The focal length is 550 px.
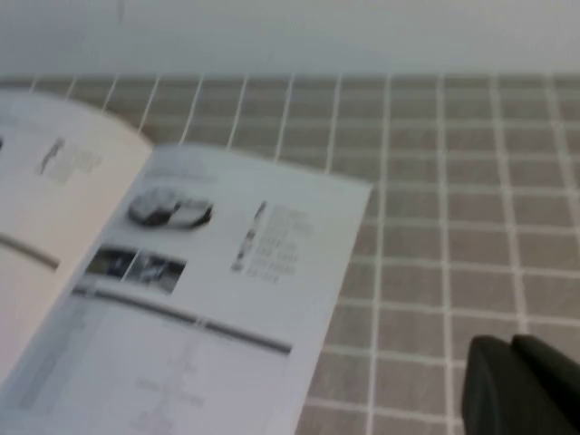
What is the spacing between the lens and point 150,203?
18.63 inches

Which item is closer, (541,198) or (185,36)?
(541,198)

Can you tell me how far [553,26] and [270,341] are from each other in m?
0.366

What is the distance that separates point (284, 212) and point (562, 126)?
25.4cm

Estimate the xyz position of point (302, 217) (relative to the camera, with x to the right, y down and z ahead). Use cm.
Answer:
(1.1, -0.9, 45.0)

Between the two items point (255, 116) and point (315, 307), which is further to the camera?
point (255, 116)

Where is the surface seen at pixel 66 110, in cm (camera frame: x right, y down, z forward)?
(-22.5, -12.1, 56.3)

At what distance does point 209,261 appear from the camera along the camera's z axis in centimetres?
43.0

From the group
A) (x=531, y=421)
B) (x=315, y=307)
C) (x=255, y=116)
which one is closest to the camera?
(x=531, y=421)

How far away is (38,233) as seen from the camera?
1.544ft

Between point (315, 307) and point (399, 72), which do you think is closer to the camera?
point (315, 307)

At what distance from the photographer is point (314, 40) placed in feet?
1.748

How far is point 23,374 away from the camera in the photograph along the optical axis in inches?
15.33

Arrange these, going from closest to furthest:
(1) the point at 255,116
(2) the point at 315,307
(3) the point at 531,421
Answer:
1. (3) the point at 531,421
2. (2) the point at 315,307
3. (1) the point at 255,116

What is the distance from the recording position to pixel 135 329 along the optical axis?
401 mm

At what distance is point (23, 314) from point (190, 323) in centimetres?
13.4

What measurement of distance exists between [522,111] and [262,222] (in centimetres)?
25.7

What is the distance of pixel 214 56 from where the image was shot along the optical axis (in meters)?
0.572

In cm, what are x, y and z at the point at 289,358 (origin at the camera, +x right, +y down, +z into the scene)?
(0.1, 8.9, 37.9)

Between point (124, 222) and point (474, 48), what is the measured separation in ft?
1.157

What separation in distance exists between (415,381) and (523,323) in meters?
0.085

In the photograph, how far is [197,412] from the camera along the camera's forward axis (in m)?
0.362

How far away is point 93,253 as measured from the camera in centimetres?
44.9
